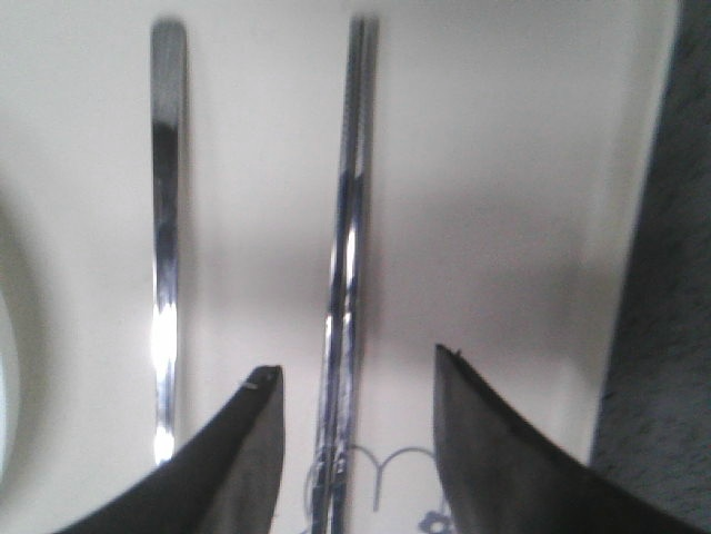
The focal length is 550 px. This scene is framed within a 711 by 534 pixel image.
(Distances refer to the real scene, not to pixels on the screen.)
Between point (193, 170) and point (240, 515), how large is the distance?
11.2 centimetres

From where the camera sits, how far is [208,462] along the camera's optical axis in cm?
7.8

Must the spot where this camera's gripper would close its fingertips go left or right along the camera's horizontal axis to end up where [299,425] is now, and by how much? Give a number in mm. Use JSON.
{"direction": "left", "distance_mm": 20}

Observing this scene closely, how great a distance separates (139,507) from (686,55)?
174 millimetres

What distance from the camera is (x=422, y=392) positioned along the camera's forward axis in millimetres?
177

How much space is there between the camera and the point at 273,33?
0.513ft

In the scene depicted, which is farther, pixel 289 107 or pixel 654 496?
pixel 654 496

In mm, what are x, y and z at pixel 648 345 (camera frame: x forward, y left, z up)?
(174, -93, -29)

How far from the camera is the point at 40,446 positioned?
0.18m

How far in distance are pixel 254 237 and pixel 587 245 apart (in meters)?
0.10

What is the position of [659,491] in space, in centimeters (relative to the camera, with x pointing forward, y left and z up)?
(18.3, -10.2, -7.9)

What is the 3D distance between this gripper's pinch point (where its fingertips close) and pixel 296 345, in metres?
0.06

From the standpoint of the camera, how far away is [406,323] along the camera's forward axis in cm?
17.3

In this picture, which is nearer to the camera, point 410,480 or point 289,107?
point 289,107

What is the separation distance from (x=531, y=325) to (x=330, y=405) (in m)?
0.07

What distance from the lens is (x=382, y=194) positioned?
165mm

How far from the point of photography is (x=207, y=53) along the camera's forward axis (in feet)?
0.52

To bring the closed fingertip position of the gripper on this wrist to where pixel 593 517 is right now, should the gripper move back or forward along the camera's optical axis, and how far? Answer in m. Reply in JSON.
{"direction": "back", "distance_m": 0.055}

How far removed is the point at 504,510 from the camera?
0.235 feet

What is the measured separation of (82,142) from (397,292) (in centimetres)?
10.5

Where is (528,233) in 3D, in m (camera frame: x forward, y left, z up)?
(0.167, -0.054, 0.006)

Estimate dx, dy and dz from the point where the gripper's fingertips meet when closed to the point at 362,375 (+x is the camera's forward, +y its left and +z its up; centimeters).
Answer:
(6.1, 0.0, -0.7)

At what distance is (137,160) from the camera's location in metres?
0.17

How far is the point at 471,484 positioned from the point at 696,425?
0.13 metres
